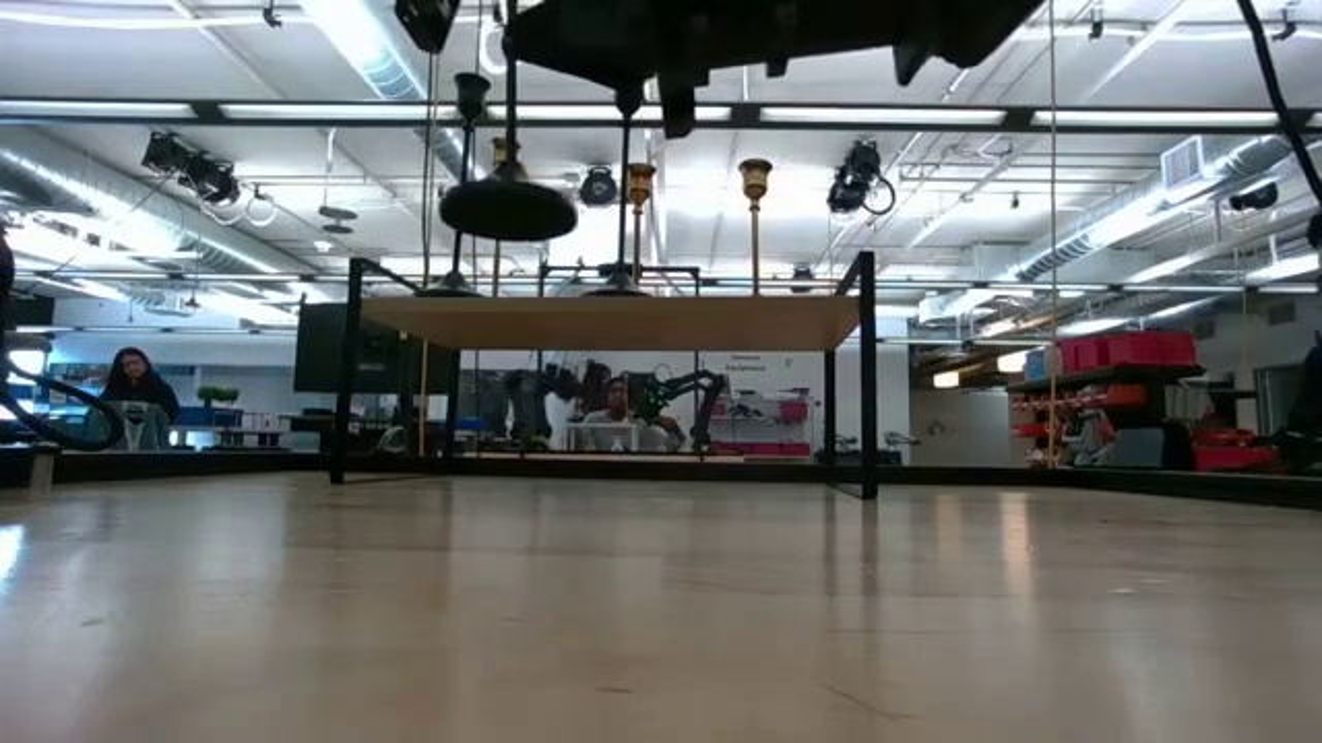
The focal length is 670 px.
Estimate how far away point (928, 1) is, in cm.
32.4
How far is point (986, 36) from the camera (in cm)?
35.1
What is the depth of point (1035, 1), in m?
0.327
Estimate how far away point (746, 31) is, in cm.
33.1
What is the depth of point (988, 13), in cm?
33.5
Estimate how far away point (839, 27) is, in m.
0.332
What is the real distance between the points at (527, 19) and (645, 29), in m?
0.068
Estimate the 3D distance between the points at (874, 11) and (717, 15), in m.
0.076
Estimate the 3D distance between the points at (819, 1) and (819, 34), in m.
0.015
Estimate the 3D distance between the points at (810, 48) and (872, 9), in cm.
3.4
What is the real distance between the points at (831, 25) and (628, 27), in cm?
10.0
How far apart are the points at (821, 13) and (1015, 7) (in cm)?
9.5
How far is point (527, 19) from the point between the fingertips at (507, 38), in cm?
1.6
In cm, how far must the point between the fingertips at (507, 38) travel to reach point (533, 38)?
1.9
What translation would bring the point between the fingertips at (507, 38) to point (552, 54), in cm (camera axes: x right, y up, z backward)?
2.5, -1.2, 0.6
